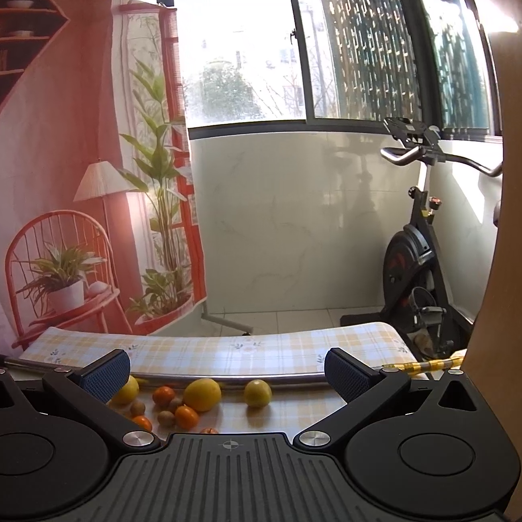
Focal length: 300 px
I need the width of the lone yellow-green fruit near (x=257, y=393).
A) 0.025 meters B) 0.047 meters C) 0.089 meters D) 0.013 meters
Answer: B) 0.047 meters
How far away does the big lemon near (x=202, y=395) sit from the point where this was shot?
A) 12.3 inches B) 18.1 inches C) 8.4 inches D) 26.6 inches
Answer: B) 18.1 inches
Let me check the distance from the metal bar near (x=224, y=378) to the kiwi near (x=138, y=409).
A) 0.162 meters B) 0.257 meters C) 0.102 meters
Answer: A) 0.162 meters
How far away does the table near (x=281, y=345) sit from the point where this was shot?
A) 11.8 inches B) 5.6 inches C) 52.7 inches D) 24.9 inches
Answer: D) 24.9 inches
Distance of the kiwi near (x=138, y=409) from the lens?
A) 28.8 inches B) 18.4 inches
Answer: B) 18.4 inches
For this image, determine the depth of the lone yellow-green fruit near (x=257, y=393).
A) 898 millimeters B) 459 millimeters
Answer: B) 459 millimeters
